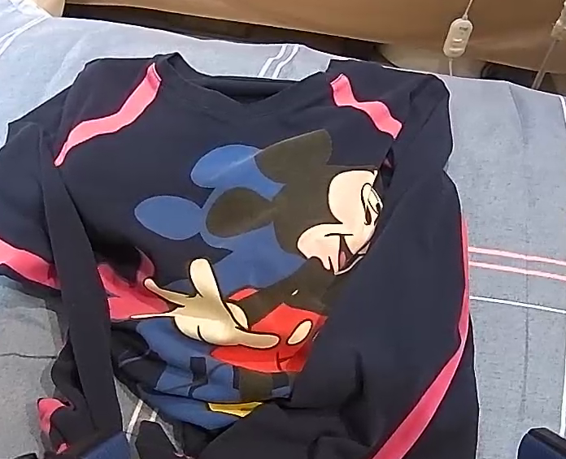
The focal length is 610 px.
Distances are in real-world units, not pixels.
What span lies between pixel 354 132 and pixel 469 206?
11.3 cm

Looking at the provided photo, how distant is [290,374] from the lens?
15.73 inches

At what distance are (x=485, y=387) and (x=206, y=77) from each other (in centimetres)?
34.5

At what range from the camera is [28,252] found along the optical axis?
0.445 metres

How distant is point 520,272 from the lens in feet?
1.487

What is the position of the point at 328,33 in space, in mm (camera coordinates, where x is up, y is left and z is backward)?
(405, -87, -1200)

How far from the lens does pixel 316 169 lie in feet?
1.545

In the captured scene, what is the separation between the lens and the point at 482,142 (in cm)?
52.1

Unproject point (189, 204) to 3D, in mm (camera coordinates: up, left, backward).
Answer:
(20, 71, -457)

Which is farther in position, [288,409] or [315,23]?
[315,23]

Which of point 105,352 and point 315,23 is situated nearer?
point 105,352

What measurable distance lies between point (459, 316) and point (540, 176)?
17.7cm

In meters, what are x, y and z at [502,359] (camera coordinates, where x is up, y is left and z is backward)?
(-0.094, -0.161, -0.418)

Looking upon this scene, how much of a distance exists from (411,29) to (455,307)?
870 millimetres

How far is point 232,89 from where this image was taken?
1.686ft

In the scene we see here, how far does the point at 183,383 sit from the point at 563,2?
38.19 inches

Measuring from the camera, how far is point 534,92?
0.556 meters

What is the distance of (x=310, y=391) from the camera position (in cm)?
39.0

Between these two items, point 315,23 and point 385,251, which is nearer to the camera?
point 385,251

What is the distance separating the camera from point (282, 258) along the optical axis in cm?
43.4

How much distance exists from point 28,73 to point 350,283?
0.387m
